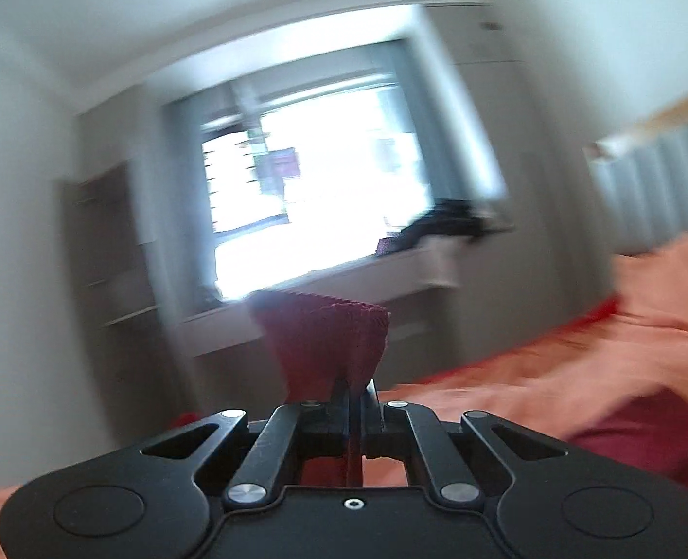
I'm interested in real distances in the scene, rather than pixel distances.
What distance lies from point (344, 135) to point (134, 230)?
169.1 centimetres

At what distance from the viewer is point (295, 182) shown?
259.3cm

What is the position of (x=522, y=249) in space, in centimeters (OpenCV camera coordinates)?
(97.4, -17.7, 182.6)

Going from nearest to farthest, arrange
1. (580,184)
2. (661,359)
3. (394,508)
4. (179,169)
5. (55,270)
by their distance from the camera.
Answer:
(394,508) → (661,359) → (55,270) → (580,184) → (179,169)

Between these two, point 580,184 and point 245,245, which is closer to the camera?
point 580,184

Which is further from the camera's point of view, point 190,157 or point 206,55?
point 190,157

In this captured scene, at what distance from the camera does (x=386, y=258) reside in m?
1.842

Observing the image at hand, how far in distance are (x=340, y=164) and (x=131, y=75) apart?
5.500 ft

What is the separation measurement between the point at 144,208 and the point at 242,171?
102.0 centimetres

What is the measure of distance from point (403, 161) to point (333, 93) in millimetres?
757

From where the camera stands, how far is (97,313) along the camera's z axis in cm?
172.0

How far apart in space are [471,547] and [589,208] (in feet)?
7.568

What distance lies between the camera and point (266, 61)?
2.208 m

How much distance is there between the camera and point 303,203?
2.590 metres

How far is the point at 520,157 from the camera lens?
1853 mm

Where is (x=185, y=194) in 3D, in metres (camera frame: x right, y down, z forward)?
(-1.058, -0.576, 2.237)

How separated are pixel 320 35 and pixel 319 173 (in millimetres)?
1037

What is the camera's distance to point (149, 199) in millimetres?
1731

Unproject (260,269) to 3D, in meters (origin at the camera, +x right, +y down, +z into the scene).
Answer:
(-0.577, -0.071, 2.482)

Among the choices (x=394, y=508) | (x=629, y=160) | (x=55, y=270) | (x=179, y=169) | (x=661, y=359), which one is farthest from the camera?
(x=179, y=169)

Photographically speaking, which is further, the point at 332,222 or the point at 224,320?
the point at 332,222

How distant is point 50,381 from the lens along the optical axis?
122.1 centimetres

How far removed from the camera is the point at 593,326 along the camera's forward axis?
1150mm
